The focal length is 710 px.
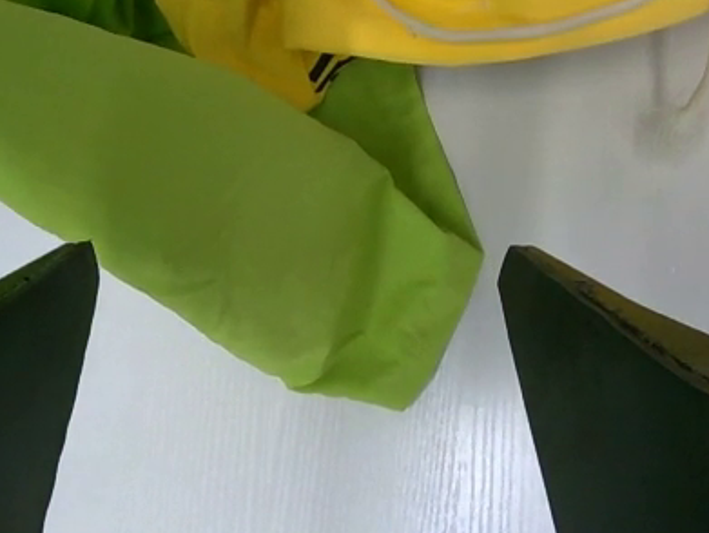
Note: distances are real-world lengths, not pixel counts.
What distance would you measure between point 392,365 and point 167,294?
17.1cm

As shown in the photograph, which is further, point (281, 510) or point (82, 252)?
point (281, 510)

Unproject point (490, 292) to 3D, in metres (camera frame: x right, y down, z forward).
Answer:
(0.074, 0.012, 0.395)

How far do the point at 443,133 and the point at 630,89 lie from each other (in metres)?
0.103

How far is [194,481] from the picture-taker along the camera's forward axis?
433mm

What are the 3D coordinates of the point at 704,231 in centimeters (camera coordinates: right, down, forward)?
(17.9, -1.9, 37.2)

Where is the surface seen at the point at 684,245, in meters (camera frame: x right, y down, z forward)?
(0.170, -0.012, 0.374)

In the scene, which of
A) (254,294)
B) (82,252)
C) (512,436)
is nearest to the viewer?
(82,252)

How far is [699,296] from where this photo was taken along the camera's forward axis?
369 mm

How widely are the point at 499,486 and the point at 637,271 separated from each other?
0.440 feet

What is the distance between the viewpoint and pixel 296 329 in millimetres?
294

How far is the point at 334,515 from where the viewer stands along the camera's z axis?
0.406 metres

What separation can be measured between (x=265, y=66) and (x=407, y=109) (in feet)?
0.278

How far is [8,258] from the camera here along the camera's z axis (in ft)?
1.612

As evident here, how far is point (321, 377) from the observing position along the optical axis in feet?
1.171

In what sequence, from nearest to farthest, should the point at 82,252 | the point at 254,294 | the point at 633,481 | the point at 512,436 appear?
the point at 633,481 < the point at 82,252 < the point at 254,294 < the point at 512,436

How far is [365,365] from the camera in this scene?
36.5 cm

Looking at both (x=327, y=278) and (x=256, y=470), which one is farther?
(x=256, y=470)

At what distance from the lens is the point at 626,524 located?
103mm

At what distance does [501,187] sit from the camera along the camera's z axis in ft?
1.319

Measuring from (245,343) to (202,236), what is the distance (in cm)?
6.4

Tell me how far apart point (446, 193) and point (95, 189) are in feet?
0.761
